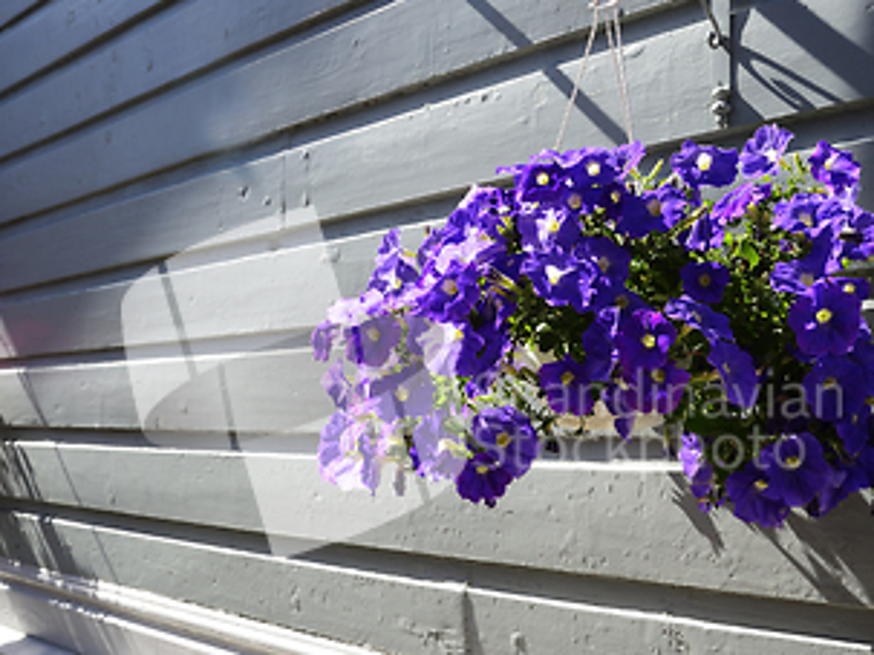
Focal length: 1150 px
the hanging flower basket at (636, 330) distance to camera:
92.1 centimeters
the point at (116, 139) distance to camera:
196.9 centimeters
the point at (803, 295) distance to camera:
91.5 centimeters
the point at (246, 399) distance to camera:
171.1 centimeters
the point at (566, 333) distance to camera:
97.1 centimeters
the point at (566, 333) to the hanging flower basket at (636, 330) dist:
7.2 centimeters
